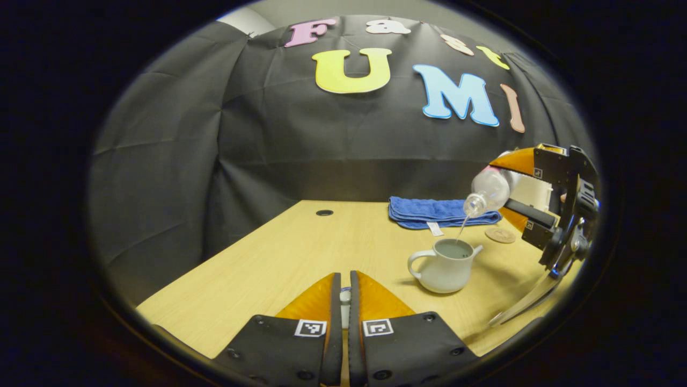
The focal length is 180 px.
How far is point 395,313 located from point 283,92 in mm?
816

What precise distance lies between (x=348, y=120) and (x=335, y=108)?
0.080 metres

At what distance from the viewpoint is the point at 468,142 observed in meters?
0.540

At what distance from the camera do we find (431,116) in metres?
0.543

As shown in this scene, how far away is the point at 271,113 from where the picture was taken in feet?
1.960

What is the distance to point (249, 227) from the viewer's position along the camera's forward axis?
0.780 m

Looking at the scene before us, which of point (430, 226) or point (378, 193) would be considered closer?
point (430, 226)

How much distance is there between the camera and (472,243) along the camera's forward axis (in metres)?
0.308

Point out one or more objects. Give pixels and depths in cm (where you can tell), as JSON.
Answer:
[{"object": "wooden table", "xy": [278, 252], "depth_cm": 31.4}, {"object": "clear water bottle", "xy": [485, 191]}, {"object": "folded blue towel", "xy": [440, 210], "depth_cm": 46.9}, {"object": "small white lid", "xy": [345, 296]}, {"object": "round brown coaster", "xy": [500, 235]}, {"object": "pale teapot", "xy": [445, 266], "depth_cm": 17.7}]

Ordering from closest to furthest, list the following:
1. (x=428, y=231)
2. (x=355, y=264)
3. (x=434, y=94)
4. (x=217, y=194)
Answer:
(x=355, y=264), (x=428, y=231), (x=434, y=94), (x=217, y=194)

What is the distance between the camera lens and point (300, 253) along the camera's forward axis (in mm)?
316

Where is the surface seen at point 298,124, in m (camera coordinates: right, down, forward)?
(-0.184, -0.335, 0.609)

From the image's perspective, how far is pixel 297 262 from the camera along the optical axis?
0.937 ft

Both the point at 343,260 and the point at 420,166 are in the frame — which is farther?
the point at 420,166

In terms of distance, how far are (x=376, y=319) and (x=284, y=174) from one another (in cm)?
70.8

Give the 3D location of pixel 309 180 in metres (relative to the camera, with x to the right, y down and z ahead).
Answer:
(-0.142, -0.087, 0.695)

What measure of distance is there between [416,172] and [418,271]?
19.68 inches

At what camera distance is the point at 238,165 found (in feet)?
2.243
